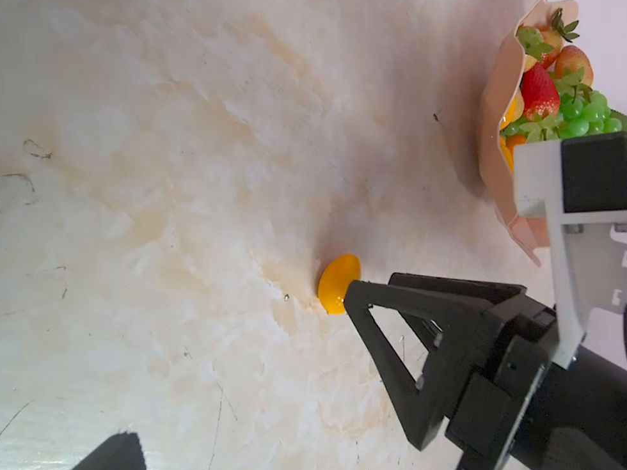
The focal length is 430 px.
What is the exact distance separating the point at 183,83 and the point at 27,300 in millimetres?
101

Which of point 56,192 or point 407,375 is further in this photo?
point 407,375

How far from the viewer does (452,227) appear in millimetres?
405

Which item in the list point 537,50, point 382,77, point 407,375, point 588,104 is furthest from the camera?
point 588,104

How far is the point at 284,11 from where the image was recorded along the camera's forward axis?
8.97 inches

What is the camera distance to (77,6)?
0.160 metres

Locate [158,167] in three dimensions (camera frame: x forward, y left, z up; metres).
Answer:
(0.189, 0.066, 0.028)

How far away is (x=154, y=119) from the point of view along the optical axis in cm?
18.5

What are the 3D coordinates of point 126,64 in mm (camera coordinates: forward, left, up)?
(174, 74, 64)

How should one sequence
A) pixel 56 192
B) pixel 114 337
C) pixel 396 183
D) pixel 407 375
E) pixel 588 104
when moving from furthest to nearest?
1. pixel 588 104
2. pixel 396 183
3. pixel 407 375
4. pixel 114 337
5. pixel 56 192

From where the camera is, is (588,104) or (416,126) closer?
(416,126)

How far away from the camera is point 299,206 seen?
0.253 meters

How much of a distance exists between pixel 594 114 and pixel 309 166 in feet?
1.103

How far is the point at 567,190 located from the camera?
0.573ft

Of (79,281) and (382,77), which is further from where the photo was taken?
(382,77)

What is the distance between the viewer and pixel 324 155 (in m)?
0.263

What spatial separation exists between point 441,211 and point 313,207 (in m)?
0.170

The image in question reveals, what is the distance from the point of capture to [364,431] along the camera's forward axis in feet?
1.082

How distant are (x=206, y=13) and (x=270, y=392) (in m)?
0.191

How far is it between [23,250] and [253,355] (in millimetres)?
122

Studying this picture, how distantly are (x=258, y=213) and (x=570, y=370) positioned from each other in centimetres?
16.2

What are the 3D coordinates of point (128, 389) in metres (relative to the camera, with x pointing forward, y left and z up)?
(0.192, 0.079, -0.062)

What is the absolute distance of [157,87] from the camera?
0.184 metres
